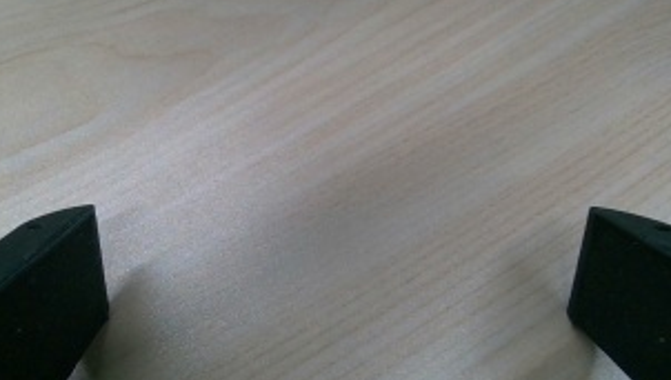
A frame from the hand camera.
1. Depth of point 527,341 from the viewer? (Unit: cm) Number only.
11.1
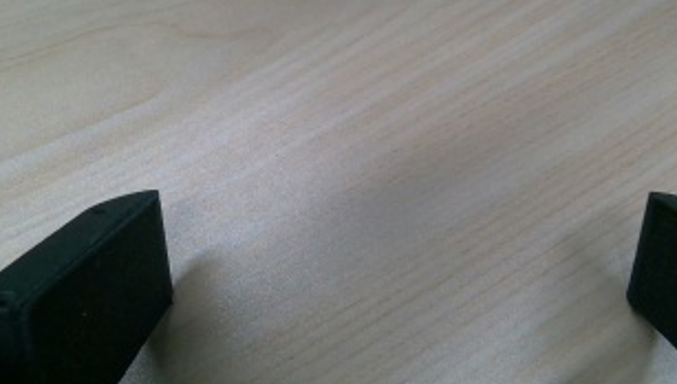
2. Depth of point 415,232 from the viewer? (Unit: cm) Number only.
11.7
